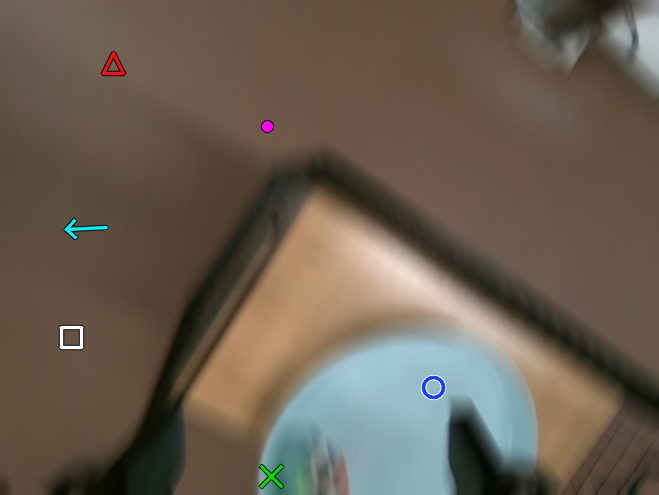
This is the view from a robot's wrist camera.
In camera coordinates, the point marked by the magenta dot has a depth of 40.4 cm.
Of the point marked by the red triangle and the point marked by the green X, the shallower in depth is the point marked by the green X.
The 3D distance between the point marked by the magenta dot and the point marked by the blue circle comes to 26.0 cm.
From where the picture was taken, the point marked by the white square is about 40.3 cm away.
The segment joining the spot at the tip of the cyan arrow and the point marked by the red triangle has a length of 14.4 cm.
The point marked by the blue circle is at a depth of 28.6 cm.
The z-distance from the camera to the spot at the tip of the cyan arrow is 39.0 cm.
